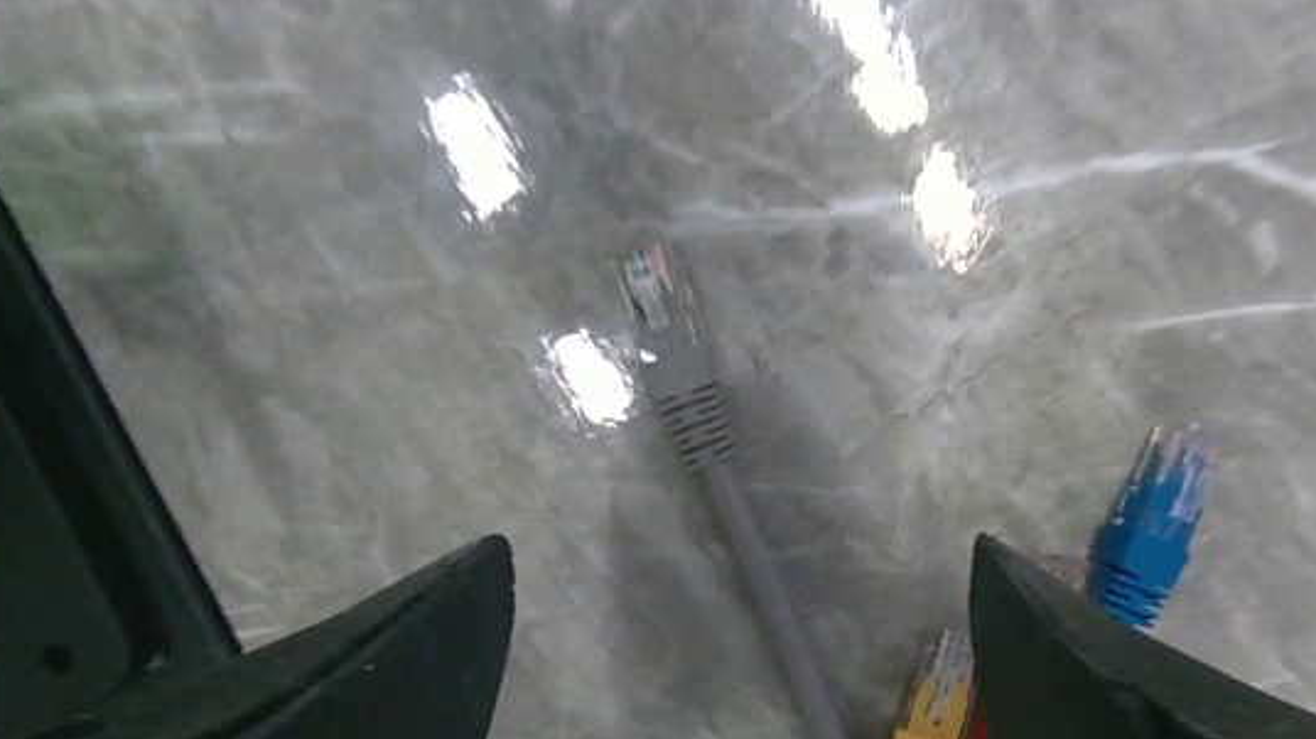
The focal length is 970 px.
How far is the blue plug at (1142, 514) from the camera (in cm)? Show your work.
Physical size ≈ 1.5 cm
Edges: (1115, 501), (1192, 539)
Size in the image = sqrt((1192 - 1115)^2 + (539 - 501)^2) = 86 px
Distance = focal length * physical size / size in the image = 970 * 1.5 / 86 = 16.9 cm
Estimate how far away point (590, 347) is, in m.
0.188
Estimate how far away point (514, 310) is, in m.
0.188
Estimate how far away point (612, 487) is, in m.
0.191
